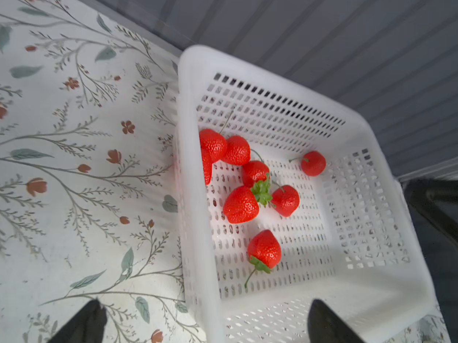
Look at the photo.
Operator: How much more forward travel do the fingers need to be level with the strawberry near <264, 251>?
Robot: 14.7 centimetres
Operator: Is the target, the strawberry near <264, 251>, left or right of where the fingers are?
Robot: right
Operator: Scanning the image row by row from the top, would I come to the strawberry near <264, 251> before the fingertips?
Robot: yes
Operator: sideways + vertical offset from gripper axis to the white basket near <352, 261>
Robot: right: 22.8 centimetres and down: 19.7 centimetres
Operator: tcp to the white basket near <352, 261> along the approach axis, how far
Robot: 21.7 centimetres
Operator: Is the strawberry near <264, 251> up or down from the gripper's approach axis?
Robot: down
